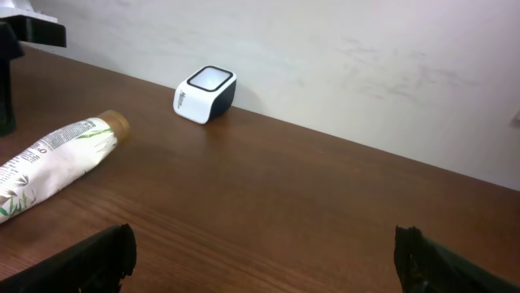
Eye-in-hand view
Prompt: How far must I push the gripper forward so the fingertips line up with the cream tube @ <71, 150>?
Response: 20.7 cm.

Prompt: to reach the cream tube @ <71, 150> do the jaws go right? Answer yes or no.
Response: No.

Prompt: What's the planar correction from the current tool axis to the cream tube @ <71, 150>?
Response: Left by 22.3 cm, down by 6.3 cm.

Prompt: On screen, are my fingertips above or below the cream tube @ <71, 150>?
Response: Below.

